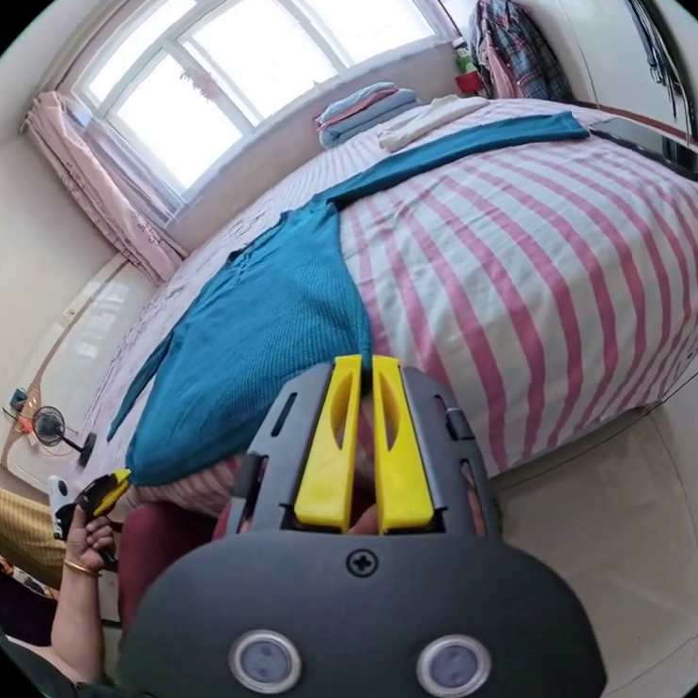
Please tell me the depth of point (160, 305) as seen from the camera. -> 202.1 centimeters.
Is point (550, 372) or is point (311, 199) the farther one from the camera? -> Point (311, 199).
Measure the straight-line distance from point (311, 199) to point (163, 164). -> 319.5 centimeters.
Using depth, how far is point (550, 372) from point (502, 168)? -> 37.8 centimeters.
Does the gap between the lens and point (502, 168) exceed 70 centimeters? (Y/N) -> N.
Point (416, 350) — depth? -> 28.2 centimeters.
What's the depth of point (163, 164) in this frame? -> 241.8 centimeters.
